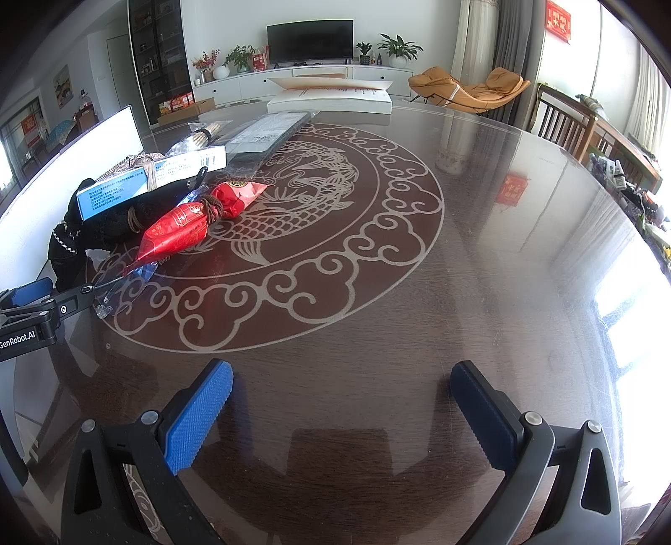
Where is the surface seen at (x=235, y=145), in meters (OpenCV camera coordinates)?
(-0.117, -0.158, 0.240)

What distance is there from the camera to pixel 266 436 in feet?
0.308

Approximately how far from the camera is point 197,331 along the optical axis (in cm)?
12.3

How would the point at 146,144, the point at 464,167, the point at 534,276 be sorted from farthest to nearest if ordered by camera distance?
the point at 146,144
the point at 464,167
the point at 534,276

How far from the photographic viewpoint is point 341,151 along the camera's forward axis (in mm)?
241

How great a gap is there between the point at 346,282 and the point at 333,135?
8.74 inches

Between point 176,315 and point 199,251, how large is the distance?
51 mm

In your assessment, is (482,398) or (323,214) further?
(323,214)

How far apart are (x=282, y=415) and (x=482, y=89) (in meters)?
2.334

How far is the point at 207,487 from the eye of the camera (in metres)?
0.076

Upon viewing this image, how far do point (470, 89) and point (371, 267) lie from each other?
7.471 ft

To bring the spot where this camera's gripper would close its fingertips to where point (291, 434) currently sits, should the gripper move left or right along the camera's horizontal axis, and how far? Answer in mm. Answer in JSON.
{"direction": "left", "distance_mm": 22}

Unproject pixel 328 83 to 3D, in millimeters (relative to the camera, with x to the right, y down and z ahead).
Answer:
(-21, -368, 357)

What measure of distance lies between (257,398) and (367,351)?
2.19 inches

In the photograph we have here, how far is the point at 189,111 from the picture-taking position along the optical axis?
1.885 m

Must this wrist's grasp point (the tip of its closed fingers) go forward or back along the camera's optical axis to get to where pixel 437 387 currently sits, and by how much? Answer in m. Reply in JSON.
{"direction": "back", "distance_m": 0.023}

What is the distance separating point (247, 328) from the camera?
125 millimetres

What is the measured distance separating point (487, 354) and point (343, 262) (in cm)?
9.6

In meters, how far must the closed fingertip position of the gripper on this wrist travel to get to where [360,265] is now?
0.054

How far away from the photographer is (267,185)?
20.4 cm

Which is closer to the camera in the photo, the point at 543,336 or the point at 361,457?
the point at 361,457

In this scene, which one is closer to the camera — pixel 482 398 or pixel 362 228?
pixel 482 398

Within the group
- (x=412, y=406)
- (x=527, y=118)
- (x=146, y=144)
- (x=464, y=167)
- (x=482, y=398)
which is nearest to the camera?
(x=482, y=398)

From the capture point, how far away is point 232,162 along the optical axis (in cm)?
21.9

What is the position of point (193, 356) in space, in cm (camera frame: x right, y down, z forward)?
(-7.5, 3.5, 11.4)

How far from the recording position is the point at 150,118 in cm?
203.9

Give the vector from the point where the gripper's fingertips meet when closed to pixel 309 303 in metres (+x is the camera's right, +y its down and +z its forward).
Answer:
(-0.017, -0.028, 0.005)
